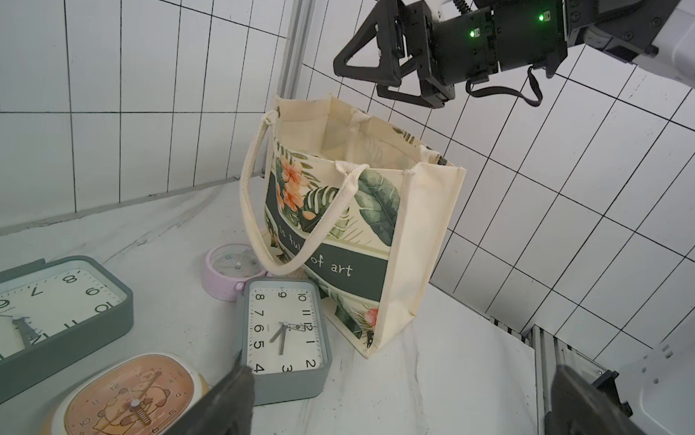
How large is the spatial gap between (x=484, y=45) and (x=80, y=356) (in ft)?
1.54

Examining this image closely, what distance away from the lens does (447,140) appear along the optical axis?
1.957 ft

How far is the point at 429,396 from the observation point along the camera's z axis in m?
0.41

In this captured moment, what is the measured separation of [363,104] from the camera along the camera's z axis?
676mm

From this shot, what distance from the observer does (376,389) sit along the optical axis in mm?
402

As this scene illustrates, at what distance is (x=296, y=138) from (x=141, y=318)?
0.955 feet

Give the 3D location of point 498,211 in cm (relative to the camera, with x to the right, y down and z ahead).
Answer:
(30.7, -1.0, 58.0)

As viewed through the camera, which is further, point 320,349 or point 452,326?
point 452,326

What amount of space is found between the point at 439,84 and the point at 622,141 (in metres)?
0.40

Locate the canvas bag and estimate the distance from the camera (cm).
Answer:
[429,233], 40.9 cm

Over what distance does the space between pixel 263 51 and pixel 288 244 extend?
0.44 meters

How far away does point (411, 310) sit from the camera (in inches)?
19.36

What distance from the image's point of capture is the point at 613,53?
0.22 m

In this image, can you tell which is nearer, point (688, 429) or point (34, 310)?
point (688, 429)

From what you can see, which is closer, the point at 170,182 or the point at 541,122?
the point at 541,122

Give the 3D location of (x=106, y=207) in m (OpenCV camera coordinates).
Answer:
(-0.379, -0.017, 0.564)

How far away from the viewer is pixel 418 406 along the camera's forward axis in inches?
15.55

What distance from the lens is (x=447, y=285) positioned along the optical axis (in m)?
0.69
